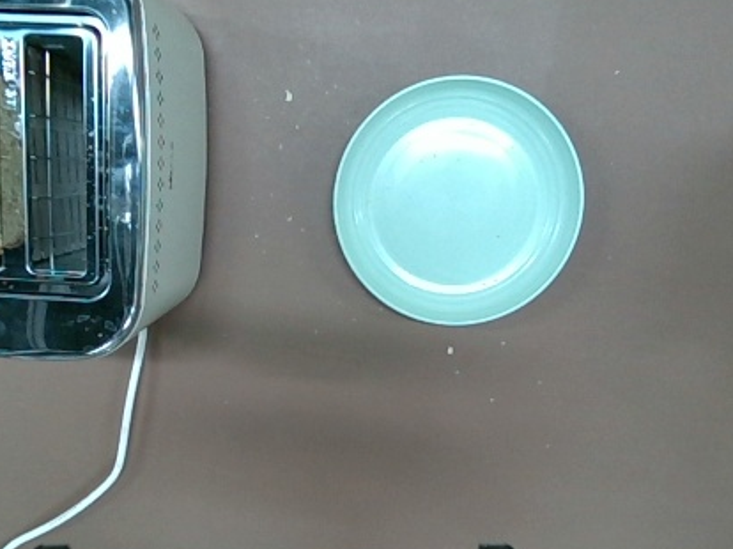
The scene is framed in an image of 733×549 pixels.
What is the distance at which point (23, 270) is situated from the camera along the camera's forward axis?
1.318 ft

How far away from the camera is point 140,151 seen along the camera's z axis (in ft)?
1.299

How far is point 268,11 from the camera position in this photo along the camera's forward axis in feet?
1.823

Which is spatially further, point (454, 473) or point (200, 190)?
point (454, 473)

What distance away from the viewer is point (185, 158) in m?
0.488

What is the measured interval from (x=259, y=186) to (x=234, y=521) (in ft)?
1.011

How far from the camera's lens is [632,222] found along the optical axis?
58.5cm

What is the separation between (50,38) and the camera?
1.268ft

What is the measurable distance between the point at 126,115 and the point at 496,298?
32.9 centimetres

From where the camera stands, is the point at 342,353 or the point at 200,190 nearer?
the point at 200,190

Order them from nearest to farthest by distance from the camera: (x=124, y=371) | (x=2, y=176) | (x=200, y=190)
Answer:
(x=2, y=176), (x=200, y=190), (x=124, y=371)

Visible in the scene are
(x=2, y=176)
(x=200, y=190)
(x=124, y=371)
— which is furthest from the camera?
(x=124, y=371)

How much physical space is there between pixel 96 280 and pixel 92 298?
1.1 centimetres

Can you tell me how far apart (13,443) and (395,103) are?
0.459m

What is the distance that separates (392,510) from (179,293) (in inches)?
11.03

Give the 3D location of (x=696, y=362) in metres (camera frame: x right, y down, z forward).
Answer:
(0.283, 0.076, 0.604)

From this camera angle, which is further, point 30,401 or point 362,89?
point 30,401

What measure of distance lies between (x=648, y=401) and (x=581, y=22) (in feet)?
1.059

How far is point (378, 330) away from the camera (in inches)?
23.46

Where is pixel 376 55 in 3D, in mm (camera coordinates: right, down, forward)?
(7, -176, 562)

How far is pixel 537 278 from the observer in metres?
0.572

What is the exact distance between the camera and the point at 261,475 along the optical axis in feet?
2.018

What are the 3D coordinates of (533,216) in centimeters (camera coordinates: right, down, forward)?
(13.6, -4.7, 57.4)
